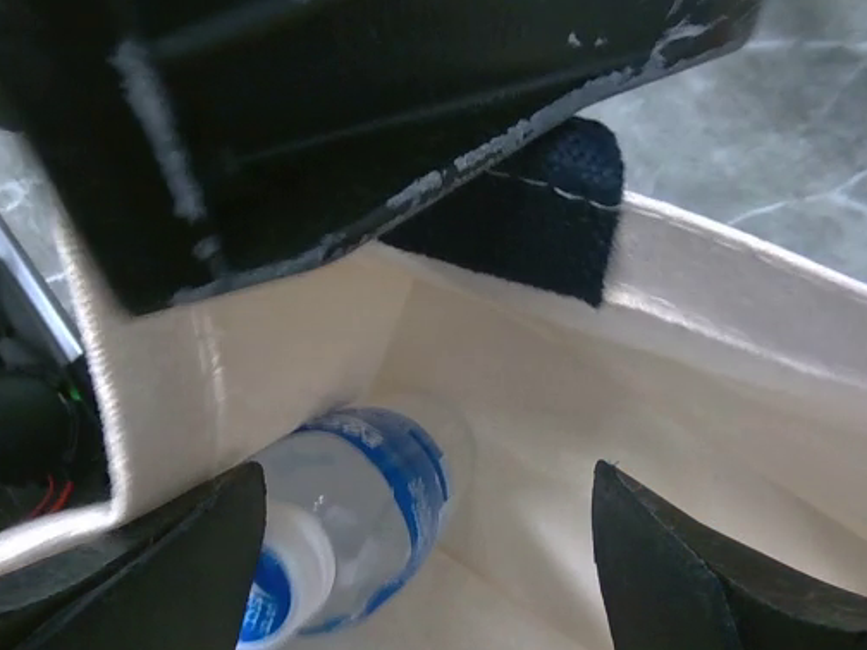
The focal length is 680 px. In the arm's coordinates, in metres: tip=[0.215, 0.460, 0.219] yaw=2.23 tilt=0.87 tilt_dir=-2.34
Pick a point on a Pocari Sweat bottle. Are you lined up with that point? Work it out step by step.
Pocari Sweat bottle: at (368, 484)
Spot straight below the gripper: (506, 426)
Offset right in the image ≈ -0.023 m
Offset up in the image ≈ -0.006 m
Image right, in the arm's axes = (cos(yaw), sin(yaw)) = (cos(2.23), sin(2.23)) = (-0.612, 0.790)
Image up, in the arm's axes = (-sin(yaw), cos(yaw)) = (-0.790, -0.612)
Move = offset right × image right + offset up × image up = -0.023 × (-0.612, 0.790) + (-0.006) × (-0.790, -0.612) = (0.019, -0.014) m
Goal = tip + move = (0.215, 0.460) + (0.019, -0.014) = (0.234, 0.446) m
Length of the move = √(0.019² + (-0.014)²) = 0.024 m
Lined up (within 0.02 m)? 0.024 ≥ 0.02, so no
